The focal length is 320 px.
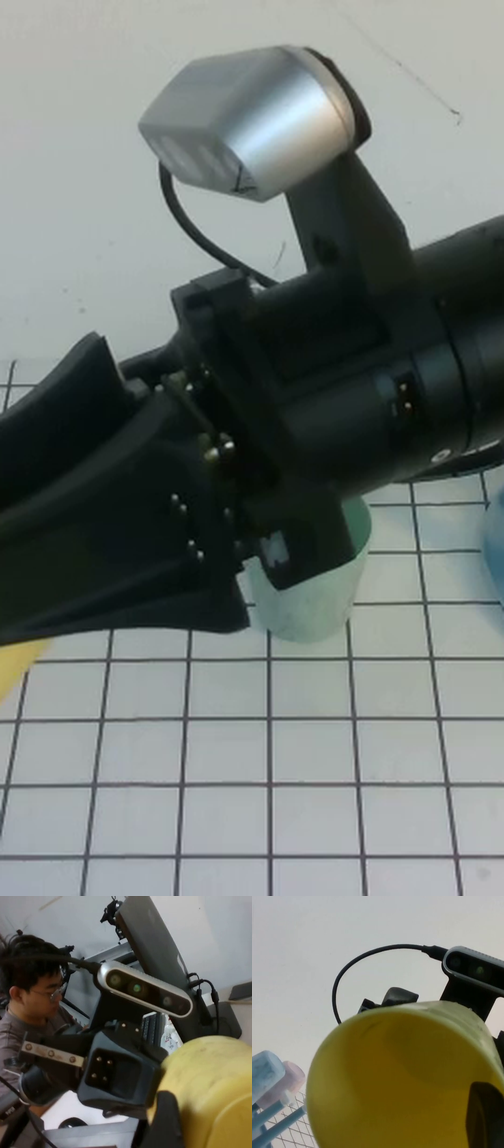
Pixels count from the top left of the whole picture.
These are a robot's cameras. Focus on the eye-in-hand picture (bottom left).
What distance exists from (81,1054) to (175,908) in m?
1.148

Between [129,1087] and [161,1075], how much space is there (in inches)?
0.77

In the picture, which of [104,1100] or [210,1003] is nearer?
[104,1100]

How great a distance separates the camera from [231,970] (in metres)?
1.321

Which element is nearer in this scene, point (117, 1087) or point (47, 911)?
point (117, 1087)

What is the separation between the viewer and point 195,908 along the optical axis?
1.224 m

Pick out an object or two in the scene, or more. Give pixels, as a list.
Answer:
- cup (229, 1091)

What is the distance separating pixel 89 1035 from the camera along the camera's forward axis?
0.235 metres

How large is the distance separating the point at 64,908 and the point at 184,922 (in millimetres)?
691

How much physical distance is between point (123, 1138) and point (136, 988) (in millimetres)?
243

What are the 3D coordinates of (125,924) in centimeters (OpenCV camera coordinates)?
(0.0, -14.5, 48.1)

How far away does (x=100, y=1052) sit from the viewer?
19.6 centimetres

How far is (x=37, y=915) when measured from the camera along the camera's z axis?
1.739m

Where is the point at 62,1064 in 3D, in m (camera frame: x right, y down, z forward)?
(-0.044, 0.030, 0.224)

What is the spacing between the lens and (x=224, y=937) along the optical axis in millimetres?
1253

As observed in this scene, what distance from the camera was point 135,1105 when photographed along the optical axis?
0.537 feet

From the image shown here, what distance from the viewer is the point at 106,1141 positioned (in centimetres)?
43.0

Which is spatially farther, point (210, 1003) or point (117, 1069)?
point (210, 1003)
